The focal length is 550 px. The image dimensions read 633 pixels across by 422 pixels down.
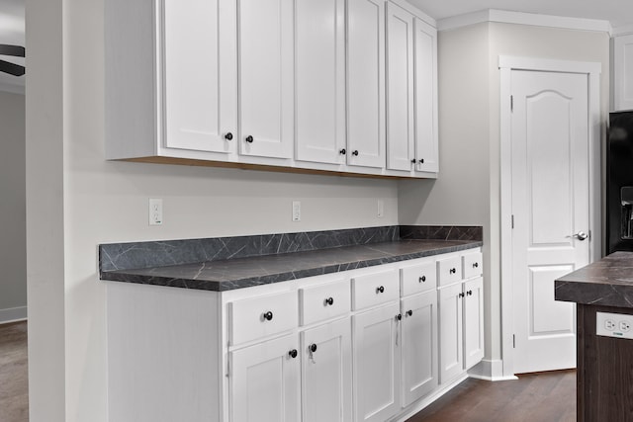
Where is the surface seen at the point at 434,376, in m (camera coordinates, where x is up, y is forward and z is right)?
(-0.93, 3.09, 0.67)

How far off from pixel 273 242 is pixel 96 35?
129cm

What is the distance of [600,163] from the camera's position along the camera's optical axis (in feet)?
12.6

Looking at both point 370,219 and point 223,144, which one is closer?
point 223,144

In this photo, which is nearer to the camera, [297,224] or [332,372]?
[332,372]

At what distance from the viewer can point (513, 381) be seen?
359 cm

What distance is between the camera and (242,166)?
102 inches

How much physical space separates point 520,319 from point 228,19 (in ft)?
9.10

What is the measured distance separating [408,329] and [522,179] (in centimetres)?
156

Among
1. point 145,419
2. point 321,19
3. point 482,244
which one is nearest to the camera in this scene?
point 145,419

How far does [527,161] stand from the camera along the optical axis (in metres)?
3.76

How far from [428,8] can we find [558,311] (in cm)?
225

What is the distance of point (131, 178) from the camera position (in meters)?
2.24

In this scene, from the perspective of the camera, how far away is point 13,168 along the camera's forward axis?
5.80 metres

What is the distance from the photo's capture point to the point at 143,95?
6.64 ft

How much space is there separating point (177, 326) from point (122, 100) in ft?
2.92

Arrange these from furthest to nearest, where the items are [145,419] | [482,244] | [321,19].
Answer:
[482,244] → [321,19] → [145,419]

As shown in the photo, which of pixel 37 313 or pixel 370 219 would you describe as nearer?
pixel 37 313

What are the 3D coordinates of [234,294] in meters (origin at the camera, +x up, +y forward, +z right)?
(-0.28, 1.82, -0.27)

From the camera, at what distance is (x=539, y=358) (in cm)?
376

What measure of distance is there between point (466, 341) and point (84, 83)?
2.61 m

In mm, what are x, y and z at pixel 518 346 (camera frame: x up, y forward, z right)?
(-922, 3729, 1377)

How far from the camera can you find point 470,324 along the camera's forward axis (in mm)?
3490
